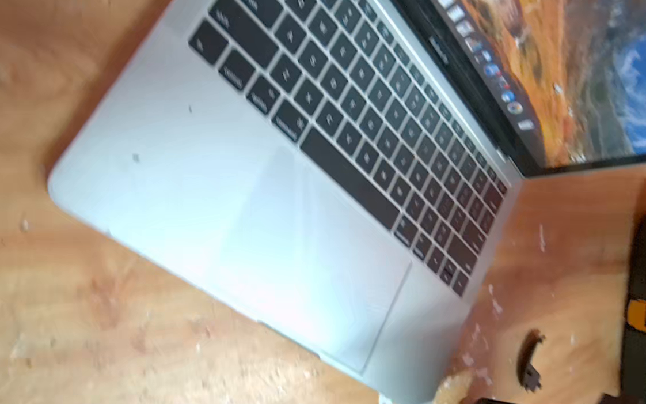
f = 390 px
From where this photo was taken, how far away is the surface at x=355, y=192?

about 257 mm

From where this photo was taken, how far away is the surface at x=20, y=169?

about 154 mm

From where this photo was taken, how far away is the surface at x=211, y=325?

about 211 mm

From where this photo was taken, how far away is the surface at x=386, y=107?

about 269 mm

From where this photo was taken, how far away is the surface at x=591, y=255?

about 486 mm

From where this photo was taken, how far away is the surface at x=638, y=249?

about 550 mm

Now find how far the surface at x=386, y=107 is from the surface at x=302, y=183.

about 82 mm

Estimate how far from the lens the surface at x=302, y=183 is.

about 232 mm

